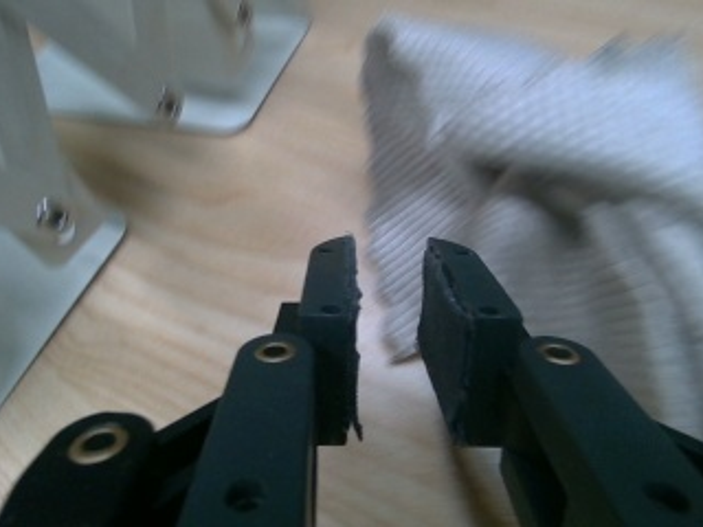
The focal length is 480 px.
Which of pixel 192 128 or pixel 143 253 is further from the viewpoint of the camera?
pixel 192 128

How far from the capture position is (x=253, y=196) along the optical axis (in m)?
0.176

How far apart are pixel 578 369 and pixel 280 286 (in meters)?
0.101

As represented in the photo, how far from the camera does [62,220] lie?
128 millimetres

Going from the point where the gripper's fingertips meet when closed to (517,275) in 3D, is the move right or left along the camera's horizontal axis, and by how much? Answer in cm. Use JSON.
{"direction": "right", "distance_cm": 3.1}

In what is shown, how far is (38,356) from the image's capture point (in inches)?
5.75

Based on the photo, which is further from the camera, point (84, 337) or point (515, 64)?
point (84, 337)

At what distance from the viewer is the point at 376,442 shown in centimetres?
12.3

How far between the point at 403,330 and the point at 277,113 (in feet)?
0.374

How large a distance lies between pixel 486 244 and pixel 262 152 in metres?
0.107

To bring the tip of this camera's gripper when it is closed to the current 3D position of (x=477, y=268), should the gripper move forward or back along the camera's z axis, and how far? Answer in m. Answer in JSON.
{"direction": "back", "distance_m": 0.022}

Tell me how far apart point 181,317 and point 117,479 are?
102 mm

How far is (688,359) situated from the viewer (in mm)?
117

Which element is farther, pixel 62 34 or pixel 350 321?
pixel 62 34

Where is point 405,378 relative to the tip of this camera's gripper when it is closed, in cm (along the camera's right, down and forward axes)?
(0.6, 2.3, 1.9)

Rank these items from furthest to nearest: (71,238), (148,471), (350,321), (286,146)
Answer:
1. (286,146)
2. (71,238)
3. (350,321)
4. (148,471)

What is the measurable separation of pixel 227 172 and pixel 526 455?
150 mm

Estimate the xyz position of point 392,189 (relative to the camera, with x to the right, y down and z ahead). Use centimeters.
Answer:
(1.3, -2.4, 15.4)

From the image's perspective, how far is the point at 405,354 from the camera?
0.135 metres

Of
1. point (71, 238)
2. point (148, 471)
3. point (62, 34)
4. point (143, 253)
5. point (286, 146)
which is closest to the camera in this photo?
point (148, 471)

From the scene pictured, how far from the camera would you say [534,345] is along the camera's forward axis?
0.073m

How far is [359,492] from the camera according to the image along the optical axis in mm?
116

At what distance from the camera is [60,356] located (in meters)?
0.145

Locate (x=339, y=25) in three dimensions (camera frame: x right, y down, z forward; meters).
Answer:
(-0.006, -0.119, 0.236)

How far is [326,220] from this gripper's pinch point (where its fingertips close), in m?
0.061

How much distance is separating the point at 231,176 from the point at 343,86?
0.217 ft

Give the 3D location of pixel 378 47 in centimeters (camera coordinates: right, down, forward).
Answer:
(0.8, -6.4, 14.0)
